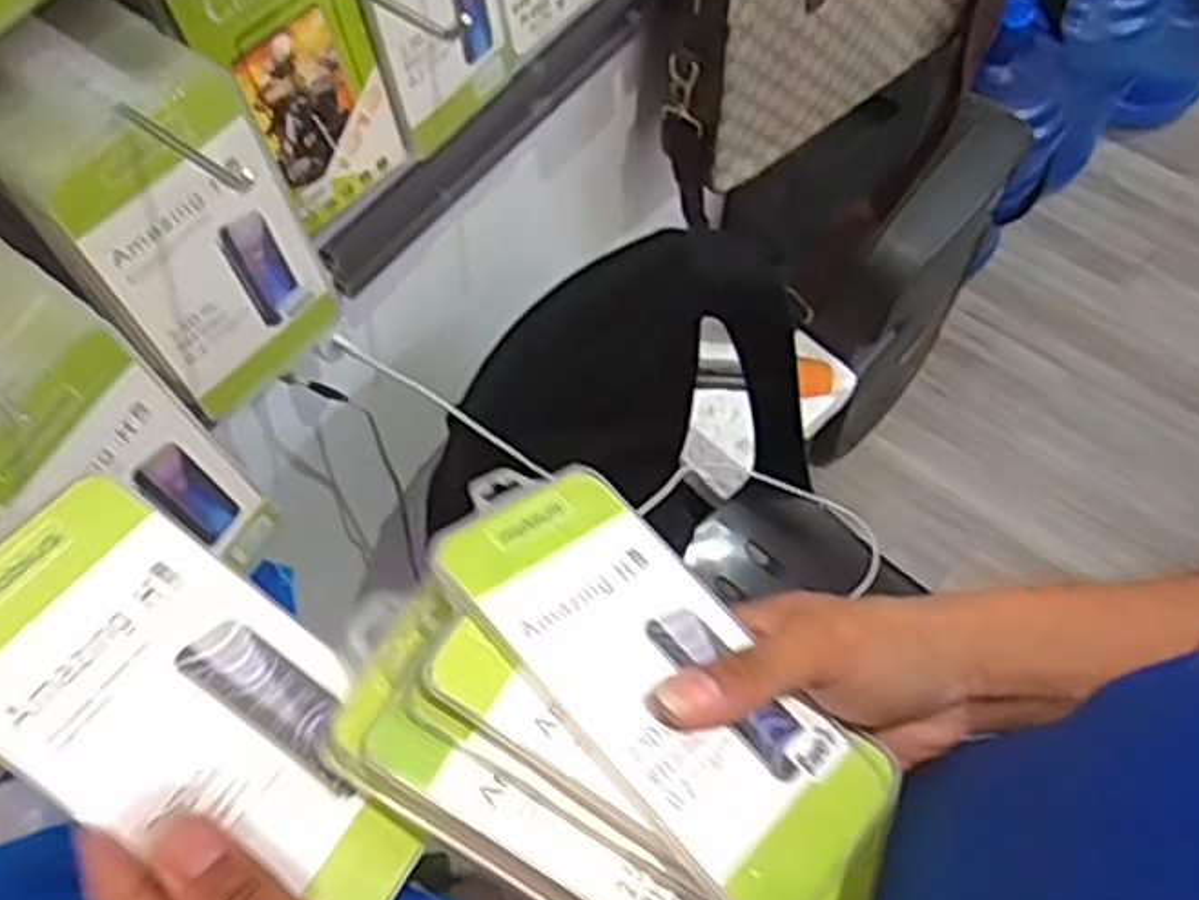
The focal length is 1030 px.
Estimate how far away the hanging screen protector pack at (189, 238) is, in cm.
46.5
